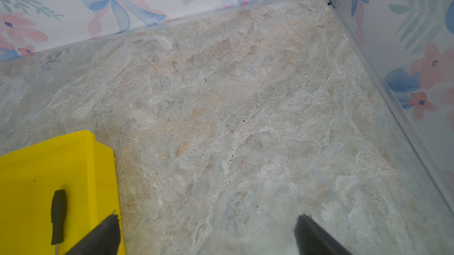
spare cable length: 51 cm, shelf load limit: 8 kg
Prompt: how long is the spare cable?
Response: 51 cm

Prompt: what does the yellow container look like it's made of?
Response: It looks like it's made of plastic.

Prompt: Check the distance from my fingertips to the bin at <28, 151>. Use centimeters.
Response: 31.7 cm.

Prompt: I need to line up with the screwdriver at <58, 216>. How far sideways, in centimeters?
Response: 23.1 cm left.

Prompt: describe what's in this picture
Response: A yellow container holding a black-handled tool sits on a marbled grey-beige surface with floral-patterned borders, and two dark blurry gripper tips show at the bottom edge.

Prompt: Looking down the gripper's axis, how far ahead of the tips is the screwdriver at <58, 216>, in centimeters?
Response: 13.5 cm.

